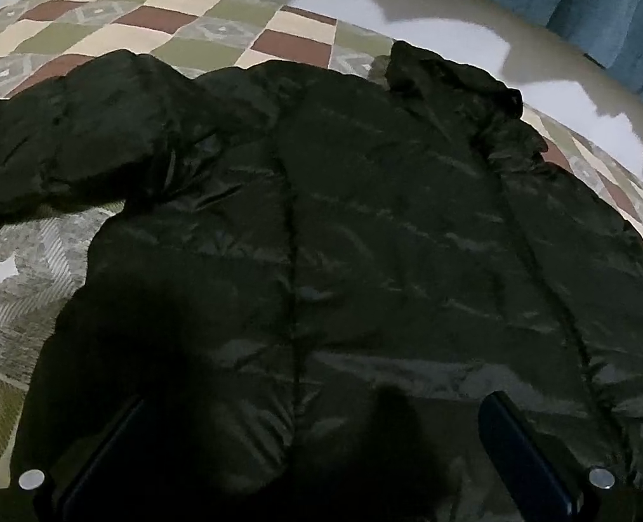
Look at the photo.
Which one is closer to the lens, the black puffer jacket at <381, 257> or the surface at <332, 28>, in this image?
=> The black puffer jacket at <381, 257>
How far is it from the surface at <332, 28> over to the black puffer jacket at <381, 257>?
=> 52 centimetres
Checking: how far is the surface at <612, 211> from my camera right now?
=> 41 centimetres
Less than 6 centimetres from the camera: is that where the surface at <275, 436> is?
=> No
